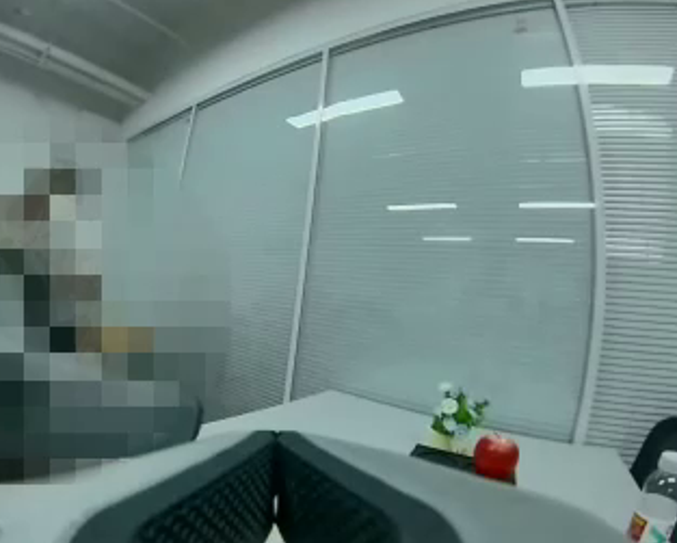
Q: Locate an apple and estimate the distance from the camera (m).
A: column 496, row 457, 0.52 m
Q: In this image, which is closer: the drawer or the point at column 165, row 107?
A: no drawer in view
